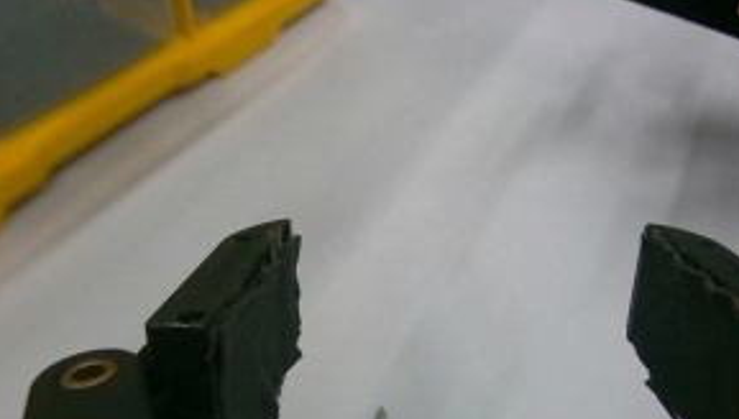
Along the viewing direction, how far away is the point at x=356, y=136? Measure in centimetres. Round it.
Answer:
31
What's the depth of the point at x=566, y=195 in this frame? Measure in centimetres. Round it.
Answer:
29
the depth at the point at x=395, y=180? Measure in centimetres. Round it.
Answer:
28
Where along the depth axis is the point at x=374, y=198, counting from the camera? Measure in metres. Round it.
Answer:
0.27
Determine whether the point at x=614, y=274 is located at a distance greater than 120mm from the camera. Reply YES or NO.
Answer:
YES
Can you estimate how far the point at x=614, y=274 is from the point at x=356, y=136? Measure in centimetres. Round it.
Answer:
15
